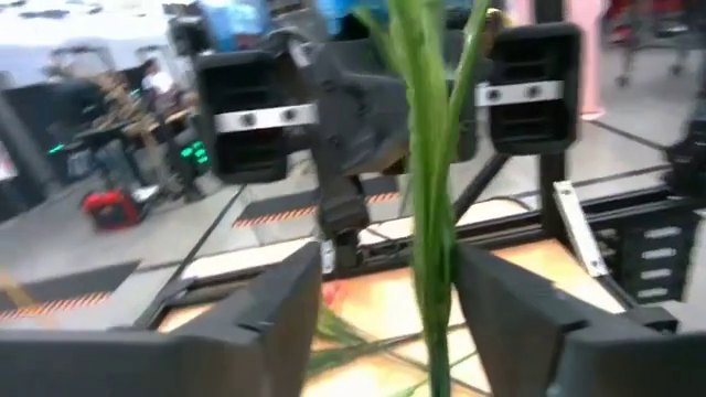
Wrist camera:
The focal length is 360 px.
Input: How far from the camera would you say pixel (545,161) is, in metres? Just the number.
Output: 0.568
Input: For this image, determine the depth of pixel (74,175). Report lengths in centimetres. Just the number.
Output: 430.5
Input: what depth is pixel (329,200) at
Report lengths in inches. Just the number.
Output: 23.0
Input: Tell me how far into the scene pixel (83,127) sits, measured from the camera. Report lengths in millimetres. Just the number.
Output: 4101
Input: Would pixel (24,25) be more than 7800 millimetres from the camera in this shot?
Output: Nope
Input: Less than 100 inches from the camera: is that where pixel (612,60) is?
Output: Nope
